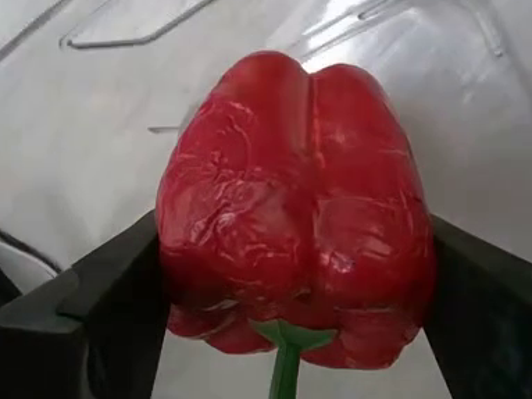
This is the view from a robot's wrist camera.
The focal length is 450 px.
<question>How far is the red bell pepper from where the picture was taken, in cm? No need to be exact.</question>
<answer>8 cm</answer>
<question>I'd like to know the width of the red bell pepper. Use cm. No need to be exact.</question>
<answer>5 cm</answer>
